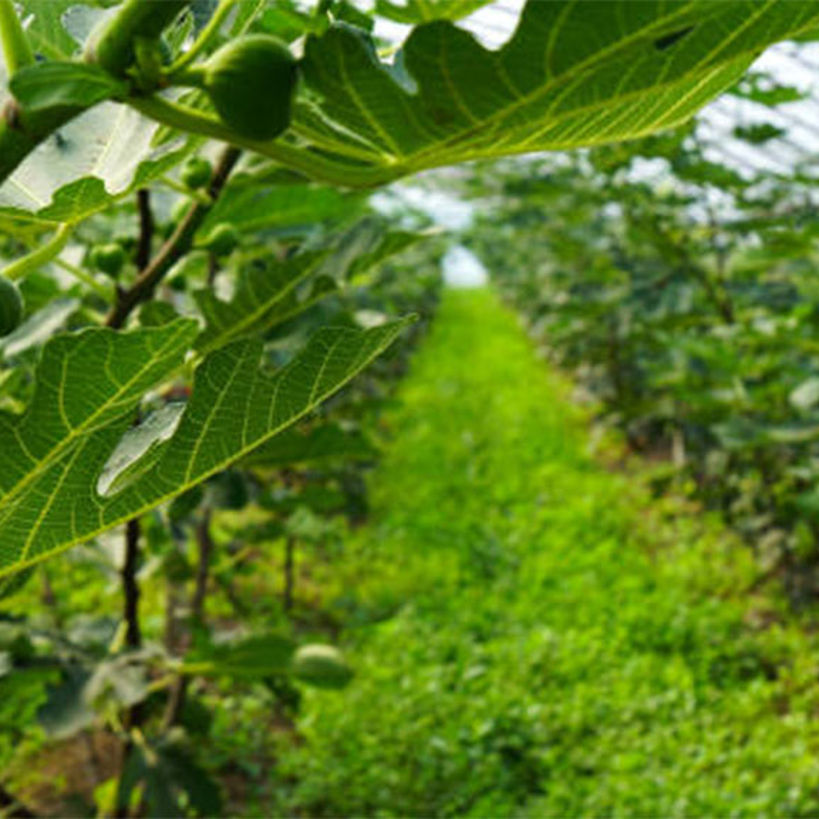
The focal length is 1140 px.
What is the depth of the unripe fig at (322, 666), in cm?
165.2
